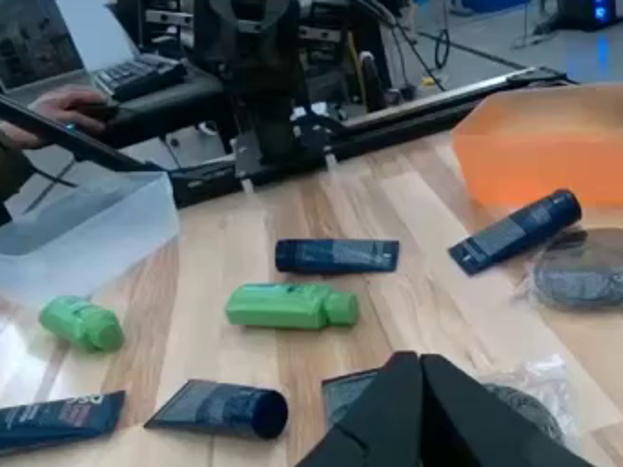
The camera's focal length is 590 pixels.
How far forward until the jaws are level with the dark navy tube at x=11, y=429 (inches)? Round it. The dark navy tube at x=11, y=429 is 9 in ahead.
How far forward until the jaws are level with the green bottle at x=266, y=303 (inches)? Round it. The green bottle at x=266, y=303 is 12 in ahead.
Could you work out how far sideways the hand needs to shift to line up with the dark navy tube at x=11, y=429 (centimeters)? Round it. Close to 24 cm to the left.
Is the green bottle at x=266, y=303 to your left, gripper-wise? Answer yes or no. yes
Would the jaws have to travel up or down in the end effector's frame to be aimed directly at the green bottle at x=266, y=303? Move down.
